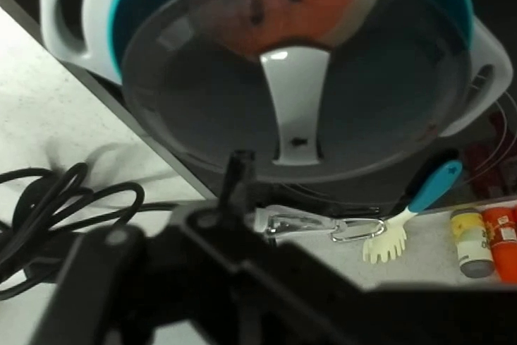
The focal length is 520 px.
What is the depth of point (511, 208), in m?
0.461
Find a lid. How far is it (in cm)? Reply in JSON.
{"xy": [295, 64], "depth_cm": 14.0}
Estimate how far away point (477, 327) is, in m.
0.085
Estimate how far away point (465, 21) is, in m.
0.156
